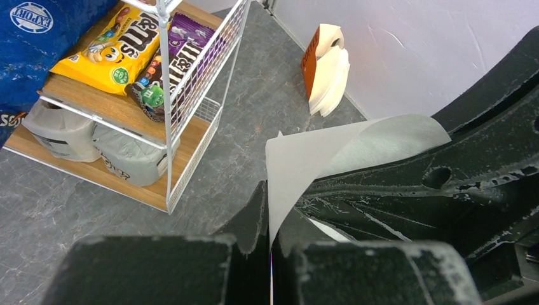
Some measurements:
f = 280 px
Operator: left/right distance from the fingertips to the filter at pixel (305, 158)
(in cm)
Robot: I'd say 1.4 centimeters to the right.
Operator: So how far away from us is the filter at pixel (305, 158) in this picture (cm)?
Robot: 11.0 centimeters or so.
